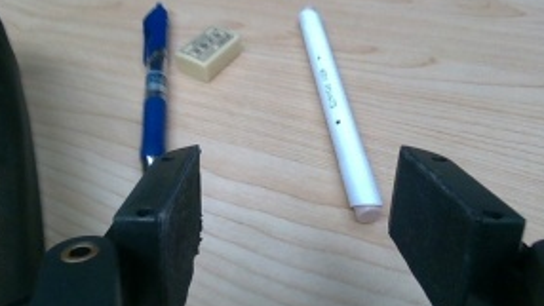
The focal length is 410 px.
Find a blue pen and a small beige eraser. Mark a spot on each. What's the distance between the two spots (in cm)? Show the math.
Blue pen: pixel (155, 23), depth: about 25.3 cm
Small beige eraser: pixel (208, 54), depth: about 22.6 cm
Difference in the image plane: about 4.4 cm
Depth difference = 25.3 - 22.6 = 2.7 cm
Straight-line distance = sqrt(difference in the image plane^2 + depth difference^2) = sqrt(4.4^2 + 2.7^2) = 5.2 cm
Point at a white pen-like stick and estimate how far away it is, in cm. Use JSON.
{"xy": [352, 160], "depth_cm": 17.7}
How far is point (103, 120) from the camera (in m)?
0.215
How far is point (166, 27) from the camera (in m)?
0.253
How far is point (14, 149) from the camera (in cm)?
15.0
